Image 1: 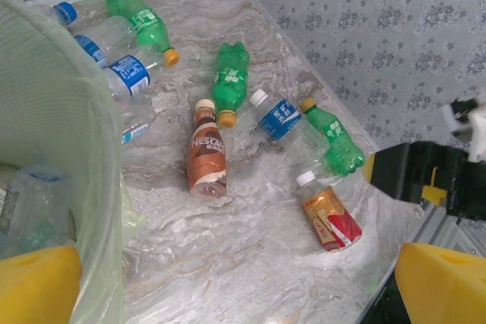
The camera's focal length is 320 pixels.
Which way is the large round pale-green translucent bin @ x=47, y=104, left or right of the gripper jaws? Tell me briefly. I'm going with left.
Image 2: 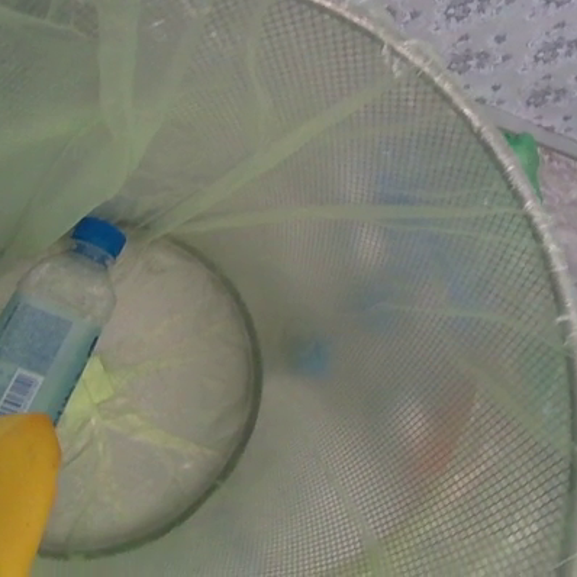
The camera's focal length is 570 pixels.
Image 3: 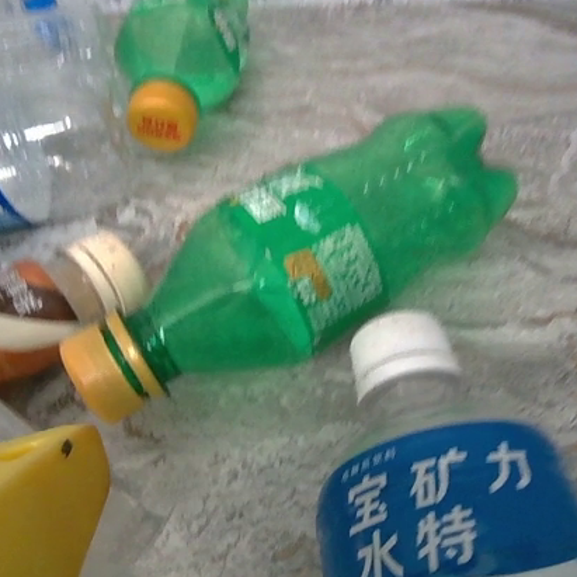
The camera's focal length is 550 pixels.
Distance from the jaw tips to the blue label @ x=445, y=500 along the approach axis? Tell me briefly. That'd be 0.007 m.
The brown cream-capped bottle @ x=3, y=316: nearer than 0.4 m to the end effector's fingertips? Yes
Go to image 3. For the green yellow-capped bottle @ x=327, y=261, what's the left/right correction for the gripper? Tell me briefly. Approximately 0.013 m to the left.
